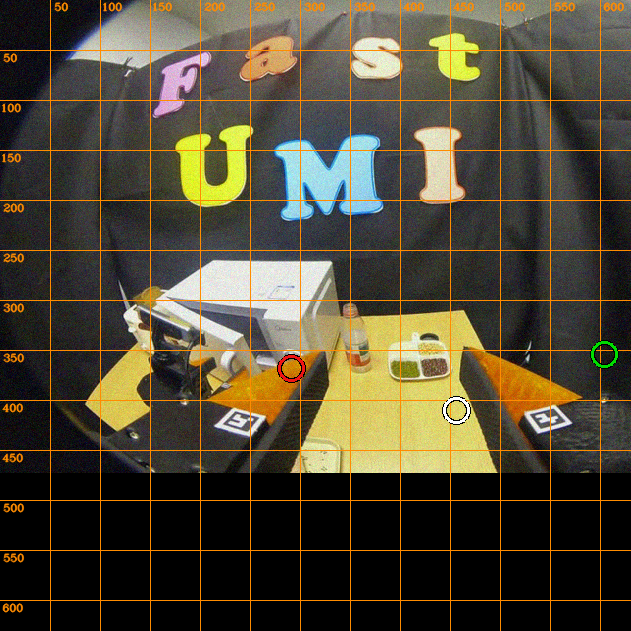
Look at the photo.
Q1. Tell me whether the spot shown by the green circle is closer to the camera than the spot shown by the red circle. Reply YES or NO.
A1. NO

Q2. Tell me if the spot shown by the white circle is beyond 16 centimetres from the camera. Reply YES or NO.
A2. YES

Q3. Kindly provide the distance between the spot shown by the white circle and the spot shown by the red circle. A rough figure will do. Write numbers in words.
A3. forty-nine centimetres

